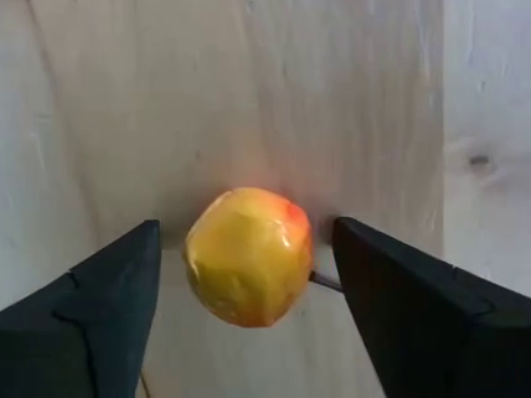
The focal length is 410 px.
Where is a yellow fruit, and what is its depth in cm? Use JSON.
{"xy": [247, 254], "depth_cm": 8.6}
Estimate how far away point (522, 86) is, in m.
0.096
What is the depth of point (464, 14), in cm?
9.0
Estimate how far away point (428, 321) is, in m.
0.070
